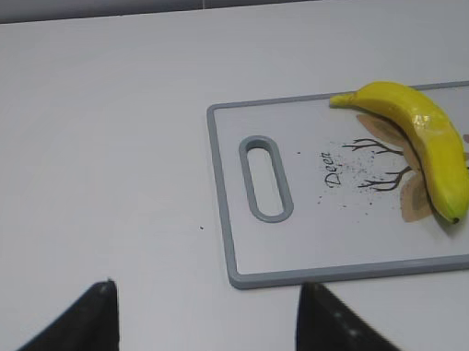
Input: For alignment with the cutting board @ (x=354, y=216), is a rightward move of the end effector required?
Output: yes
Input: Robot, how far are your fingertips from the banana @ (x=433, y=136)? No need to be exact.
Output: 38 centimetres
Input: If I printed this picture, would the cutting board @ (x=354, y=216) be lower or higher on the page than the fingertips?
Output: higher
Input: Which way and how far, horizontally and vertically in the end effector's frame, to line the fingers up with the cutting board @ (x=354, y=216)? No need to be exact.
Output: right: 13 centimetres, down: 9 centimetres
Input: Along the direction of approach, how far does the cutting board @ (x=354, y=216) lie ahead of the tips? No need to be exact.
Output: 27 centimetres
